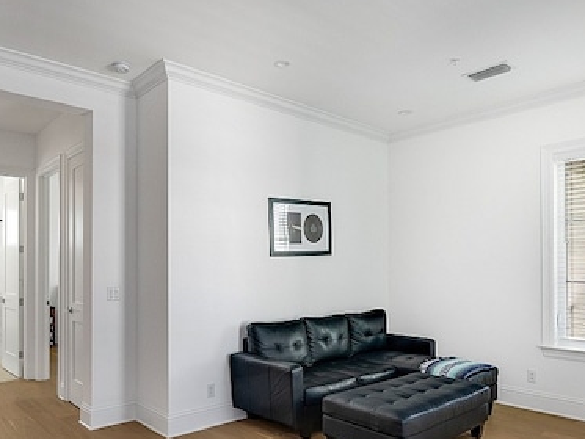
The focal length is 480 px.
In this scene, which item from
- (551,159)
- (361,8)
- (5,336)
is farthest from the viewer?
(5,336)

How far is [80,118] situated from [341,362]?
329cm

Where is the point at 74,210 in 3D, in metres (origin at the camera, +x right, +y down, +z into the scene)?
(-2.08, -0.08, 4.33)

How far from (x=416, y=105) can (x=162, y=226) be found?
2.75 meters

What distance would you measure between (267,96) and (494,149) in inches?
90.7

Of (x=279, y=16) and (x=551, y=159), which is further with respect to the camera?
(x=551, y=159)

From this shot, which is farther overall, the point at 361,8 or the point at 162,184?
the point at 162,184

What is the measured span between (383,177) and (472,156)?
994 millimetres

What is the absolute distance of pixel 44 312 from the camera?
16.4 ft

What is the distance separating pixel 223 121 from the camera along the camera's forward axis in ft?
13.4

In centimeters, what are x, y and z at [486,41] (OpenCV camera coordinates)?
(130, -120, 360)

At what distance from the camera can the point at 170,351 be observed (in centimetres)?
349

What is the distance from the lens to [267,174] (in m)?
4.41

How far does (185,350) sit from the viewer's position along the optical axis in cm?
359

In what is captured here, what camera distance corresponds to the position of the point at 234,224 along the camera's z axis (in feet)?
13.4

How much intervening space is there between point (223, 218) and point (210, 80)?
44.0 inches

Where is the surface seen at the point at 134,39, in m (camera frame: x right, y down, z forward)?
(-1.09, -1.21, 3.24)

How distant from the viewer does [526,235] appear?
4744mm

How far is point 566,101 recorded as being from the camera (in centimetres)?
461

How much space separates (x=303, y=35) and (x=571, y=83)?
2.53 metres

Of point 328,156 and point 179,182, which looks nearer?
point 179,182

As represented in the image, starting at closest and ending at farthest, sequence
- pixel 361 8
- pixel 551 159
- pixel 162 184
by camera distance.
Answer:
pixel 361 8, pixel 162 184, pixel 551 159

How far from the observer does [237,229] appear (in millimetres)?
4102
